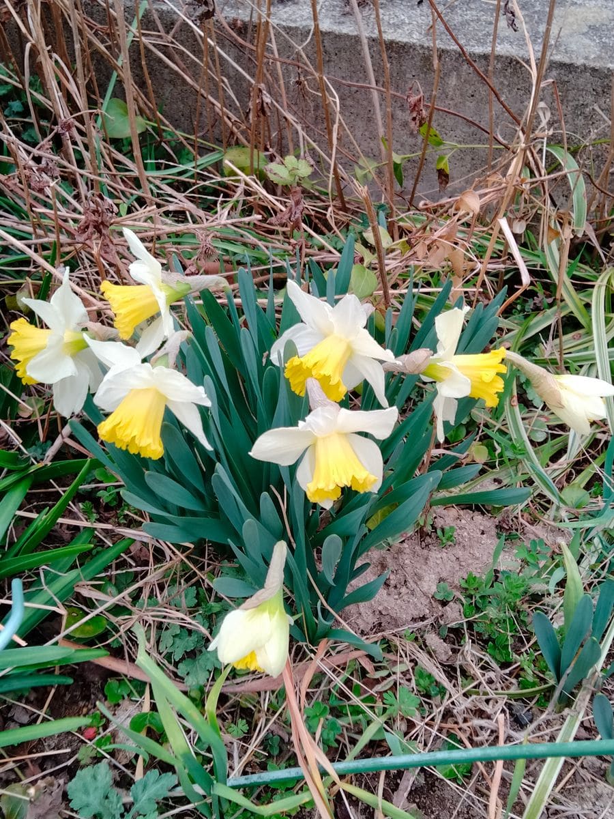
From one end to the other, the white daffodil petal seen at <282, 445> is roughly 1.4 inches.
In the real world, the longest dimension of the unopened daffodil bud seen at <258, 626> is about 2.7 inches.
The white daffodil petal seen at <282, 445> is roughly 0.8 inches across.
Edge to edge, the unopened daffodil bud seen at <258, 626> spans 1.4 inches.
